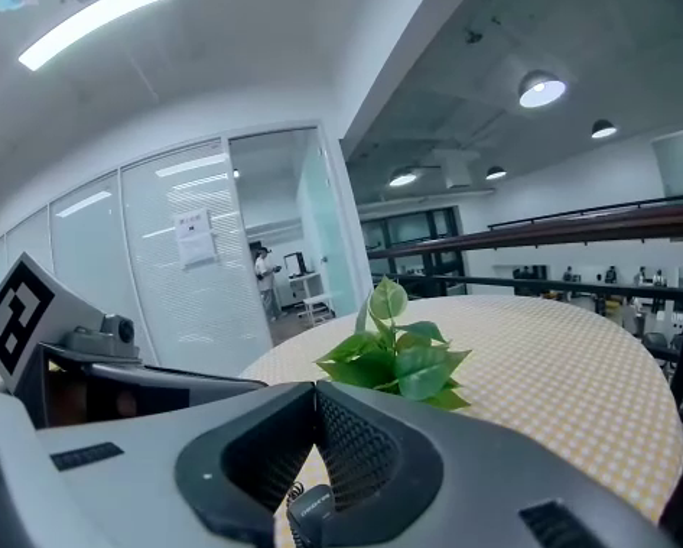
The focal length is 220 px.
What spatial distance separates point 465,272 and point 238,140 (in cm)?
641.3

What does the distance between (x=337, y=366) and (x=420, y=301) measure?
0.783m

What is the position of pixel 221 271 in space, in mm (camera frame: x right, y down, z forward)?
(-1007, -26, 1660)

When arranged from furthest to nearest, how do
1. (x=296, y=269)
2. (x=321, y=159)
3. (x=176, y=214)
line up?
(x=296, y=269)
(x=321, y=159)
(x=176, y=214)

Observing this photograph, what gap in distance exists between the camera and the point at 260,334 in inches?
70.28

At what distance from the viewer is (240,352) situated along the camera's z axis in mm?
1730

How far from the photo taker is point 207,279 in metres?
1.621

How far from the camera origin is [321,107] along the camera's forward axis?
1.811 metres

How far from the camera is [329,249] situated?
242.3 cm

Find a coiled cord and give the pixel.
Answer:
[301,508]

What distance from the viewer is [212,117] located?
5.014ft

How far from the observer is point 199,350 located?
1.613 metres

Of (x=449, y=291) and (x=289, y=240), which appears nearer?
(x=289, y=240)

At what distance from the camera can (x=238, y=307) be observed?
1.717m

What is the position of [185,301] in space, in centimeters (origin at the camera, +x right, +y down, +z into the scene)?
(-132.4, 23.7, 156.5)

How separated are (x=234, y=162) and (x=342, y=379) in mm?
2389

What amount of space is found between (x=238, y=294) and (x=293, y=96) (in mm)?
1956

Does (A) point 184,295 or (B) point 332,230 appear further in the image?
(B) point 332,230
